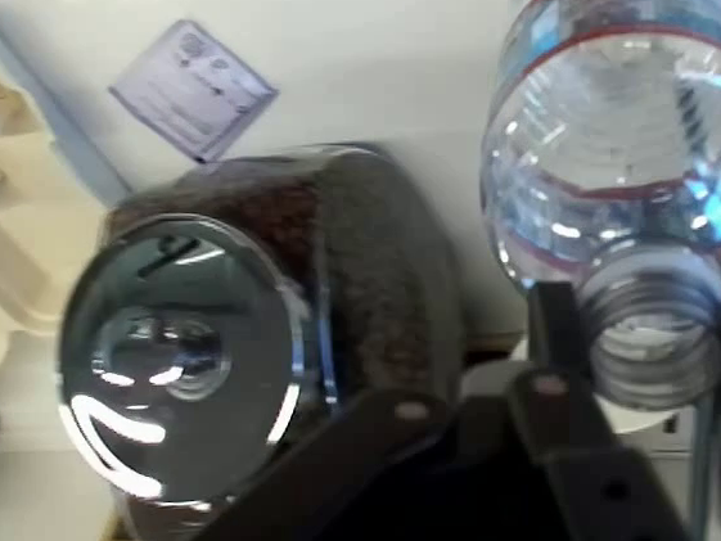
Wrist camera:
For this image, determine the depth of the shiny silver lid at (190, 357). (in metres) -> around 0.424 metres
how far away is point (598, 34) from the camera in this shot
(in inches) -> around 6.9 inches
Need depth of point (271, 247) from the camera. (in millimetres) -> around 430 millimetres
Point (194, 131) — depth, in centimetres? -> around 53.9 centimetres
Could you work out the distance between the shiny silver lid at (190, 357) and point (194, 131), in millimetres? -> around 164 millimetres
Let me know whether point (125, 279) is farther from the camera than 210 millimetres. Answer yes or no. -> yes
